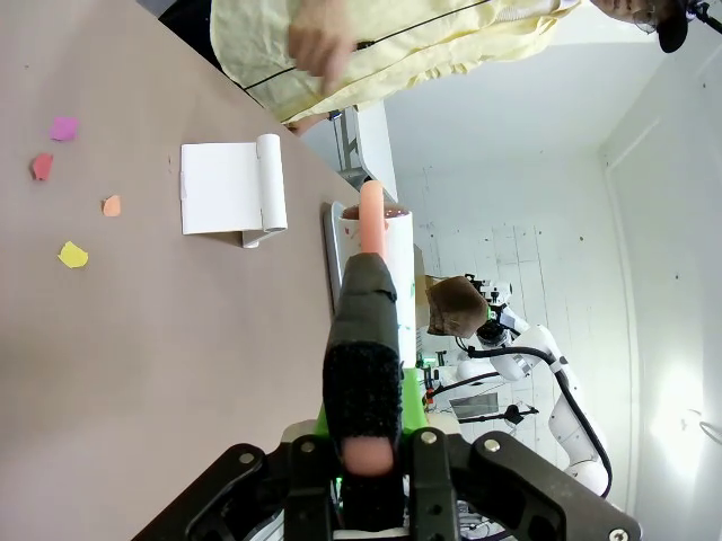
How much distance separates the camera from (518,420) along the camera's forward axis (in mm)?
2535

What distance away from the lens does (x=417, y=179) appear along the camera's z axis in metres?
4.194

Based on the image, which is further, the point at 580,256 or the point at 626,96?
the point at 580,256

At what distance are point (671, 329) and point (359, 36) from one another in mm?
3300

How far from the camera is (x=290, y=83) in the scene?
672 mm

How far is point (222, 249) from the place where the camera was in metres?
0.464

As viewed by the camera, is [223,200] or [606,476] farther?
[606,476]

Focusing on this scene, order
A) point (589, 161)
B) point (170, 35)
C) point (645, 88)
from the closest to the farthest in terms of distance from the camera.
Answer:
point (170, 35) → point (645, 88) → point (589, 161)

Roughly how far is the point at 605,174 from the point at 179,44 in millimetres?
4284

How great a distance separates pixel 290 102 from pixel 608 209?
3.905 m

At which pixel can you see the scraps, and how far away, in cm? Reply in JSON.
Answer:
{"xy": [73, 255], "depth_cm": 25.6}

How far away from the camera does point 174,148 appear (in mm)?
385

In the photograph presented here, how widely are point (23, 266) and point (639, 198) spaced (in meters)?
3.911

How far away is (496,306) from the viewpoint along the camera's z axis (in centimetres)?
103.8

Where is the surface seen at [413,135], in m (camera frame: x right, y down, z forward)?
(0.418, -1.460, 3.609)

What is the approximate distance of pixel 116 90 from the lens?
0.298 metres

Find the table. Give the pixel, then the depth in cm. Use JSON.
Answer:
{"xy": [135, 373], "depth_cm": 30.7}

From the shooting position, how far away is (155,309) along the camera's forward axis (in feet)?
1.127

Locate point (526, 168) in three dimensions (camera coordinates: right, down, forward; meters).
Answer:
(1.627, -1.274, 3.871)
